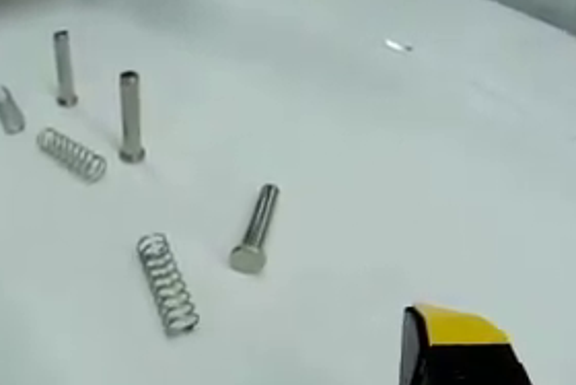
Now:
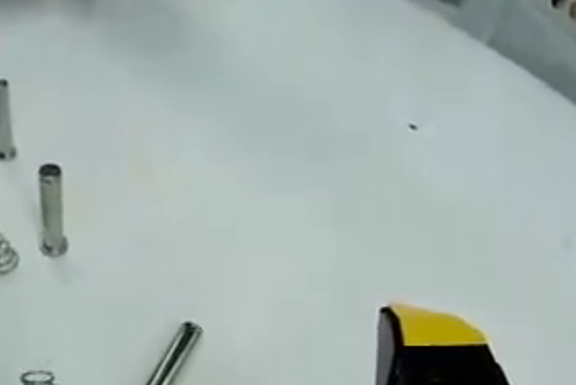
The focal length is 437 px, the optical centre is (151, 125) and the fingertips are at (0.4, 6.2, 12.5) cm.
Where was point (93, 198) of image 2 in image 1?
[155, 121]
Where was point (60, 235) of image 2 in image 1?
[138, 143]
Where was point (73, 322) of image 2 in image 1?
[166, 203]
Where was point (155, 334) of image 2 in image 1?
[241, 200]
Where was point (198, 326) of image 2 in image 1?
[276, 186]
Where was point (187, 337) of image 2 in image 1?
[269, 193]
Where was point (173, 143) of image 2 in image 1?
[211, 77]
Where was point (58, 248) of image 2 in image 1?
[137, 155]
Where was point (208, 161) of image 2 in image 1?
[245, 86]
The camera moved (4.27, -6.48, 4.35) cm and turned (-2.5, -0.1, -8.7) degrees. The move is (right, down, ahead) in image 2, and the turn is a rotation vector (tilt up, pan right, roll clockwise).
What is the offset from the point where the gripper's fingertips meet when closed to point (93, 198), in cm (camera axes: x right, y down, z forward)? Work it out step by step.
Match in image 1: (155, 121)
Lens distortion: small
Without the rotation = (155, 121) rotated by (2.5, 0.1, 8.7) degrees = (158, 103)
Shift in y = 103 - 198 = -95 px
Pixels from centre = 103 - 125 = -22 px
Depth = (focal length · move down - pixels from centre · move ahead) / shift = (437 · (-6.48) - (-22) · 4.35) / (-95) = (-2831.76 - (-95.7)) / (-95) = -2736.06 / (-95) = 28.8 cm
Right of the camera = (x - centre x) · depth / focal length = (93 - 151) · 28.8 / 437 = -3.8 cm
Down from the camera = (y - centre y) · depth / focal length = (198 - 125) · 28.8 / 437 = 4.8 cm
From the fingertips = (right, down, depth) - fingertips = (-3.8, 4.8, 28.8) - (0.4, 6.2, 12.5) = (-4.2, -1.4, 16.3) cm
Between the fingers? no
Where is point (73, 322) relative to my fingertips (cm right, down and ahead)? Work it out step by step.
Match in image 1: (166, 203)
Lens distortion: too large to triangulate
Depth ≈ 20.2 cm
Right of the camera ≈ -4.0 cm
Down from the camera ≈ 9.9 cm
From the fingertips = (right, down, depth) - fingertips = (-4.0, 9.9, 20.2) - (0.4, 6.2, 12.5) = (-4.4, 3.7, 7.7) cm
Between the fingers? no
